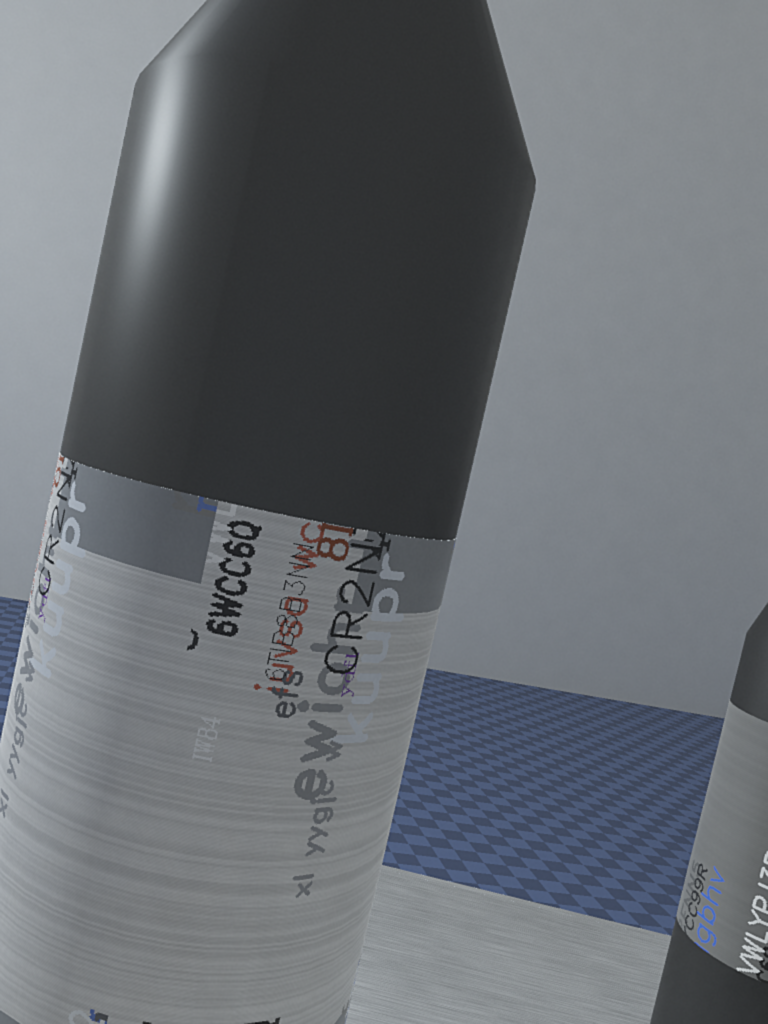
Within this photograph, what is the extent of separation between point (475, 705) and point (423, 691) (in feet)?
0.45

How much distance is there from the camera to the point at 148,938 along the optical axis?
179mm

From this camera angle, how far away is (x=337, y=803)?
0.19 metres

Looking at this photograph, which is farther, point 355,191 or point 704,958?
point 704,958

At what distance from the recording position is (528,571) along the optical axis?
2.86 meters

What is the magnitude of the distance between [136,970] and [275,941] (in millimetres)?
26

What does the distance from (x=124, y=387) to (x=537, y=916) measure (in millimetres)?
307

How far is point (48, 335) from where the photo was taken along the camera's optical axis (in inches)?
97.66

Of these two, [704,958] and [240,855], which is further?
[704,958]

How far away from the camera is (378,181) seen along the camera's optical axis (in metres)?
0.17

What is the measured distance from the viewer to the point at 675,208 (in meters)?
2.84

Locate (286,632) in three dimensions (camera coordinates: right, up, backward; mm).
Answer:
(-18, -22, -178)

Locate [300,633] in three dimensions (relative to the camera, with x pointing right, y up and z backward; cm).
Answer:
(-1.5, -2.2, -17.9)

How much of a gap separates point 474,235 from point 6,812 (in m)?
0.14

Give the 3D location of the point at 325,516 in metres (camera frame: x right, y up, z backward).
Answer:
(-0.011, -0.001, -0.177)

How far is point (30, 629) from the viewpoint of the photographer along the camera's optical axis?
0.645 feet

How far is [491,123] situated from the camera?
0.18 meters

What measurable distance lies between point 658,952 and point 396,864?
3.534 ft

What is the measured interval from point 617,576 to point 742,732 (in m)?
2.68

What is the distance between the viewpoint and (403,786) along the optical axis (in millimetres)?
1752
